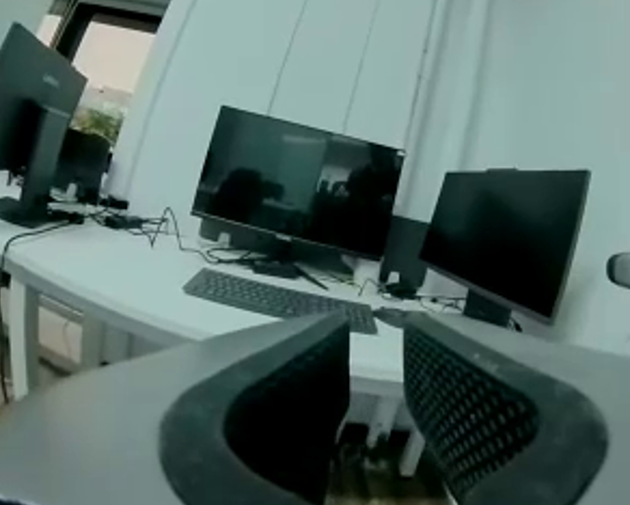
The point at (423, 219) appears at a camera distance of 123 cm.
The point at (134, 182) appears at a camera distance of 123 cm.
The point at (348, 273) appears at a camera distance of 115 cm.
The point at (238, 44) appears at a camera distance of 114 cm.
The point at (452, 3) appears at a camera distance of 106 cm.
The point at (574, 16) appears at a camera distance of 72 cm.
